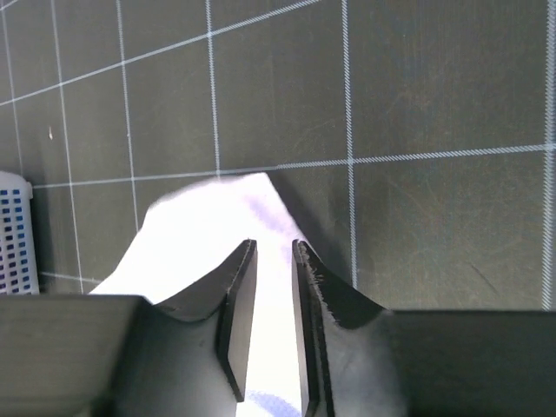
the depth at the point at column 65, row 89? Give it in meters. 0.363 m.
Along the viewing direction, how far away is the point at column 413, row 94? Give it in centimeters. Roughly 20.0 cm from the viewpoint.
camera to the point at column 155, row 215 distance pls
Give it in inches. Roughly 12.2 in.
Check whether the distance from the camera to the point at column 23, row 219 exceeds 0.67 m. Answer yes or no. no
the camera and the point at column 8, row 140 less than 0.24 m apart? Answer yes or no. no
